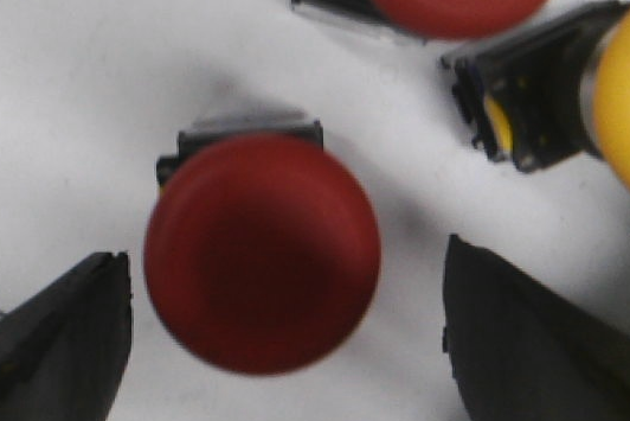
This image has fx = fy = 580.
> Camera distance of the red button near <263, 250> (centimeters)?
In camera coordinates, the red button near <263, 250> has a depth of 9.1 centimeters.
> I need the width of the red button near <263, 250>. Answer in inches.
The red button near <263, 250> has a width of 1.5 inches.
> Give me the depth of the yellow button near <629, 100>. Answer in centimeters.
The range from the camera to the yellow button near <629, 100> is 9.4 centimeters.
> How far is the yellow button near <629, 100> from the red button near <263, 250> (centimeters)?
The 3D distance between the yellow button near <629, 100> and the red button near <263, 250> comes to 6.3 centimeters.
